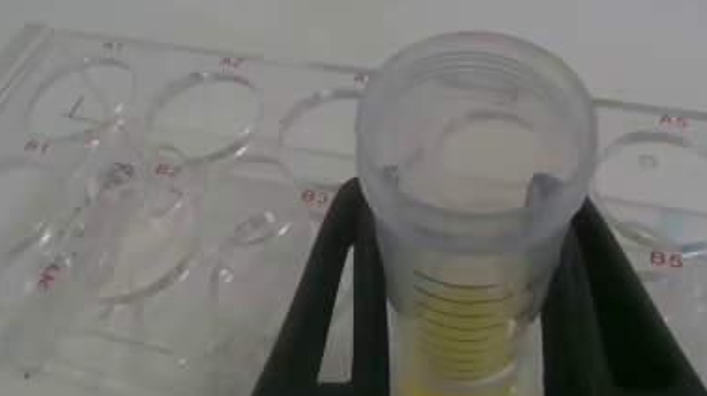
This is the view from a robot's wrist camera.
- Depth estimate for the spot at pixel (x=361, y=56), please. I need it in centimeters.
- 26.1 cm
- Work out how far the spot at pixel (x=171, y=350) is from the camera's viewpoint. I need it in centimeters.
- 19.6 cm
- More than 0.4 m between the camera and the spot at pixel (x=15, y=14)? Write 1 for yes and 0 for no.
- 0
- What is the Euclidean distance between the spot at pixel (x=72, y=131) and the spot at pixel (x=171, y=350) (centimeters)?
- 11.3 cm
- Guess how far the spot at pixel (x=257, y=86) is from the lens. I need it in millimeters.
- 258 mm
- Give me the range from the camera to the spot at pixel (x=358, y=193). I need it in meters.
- 0.122 m
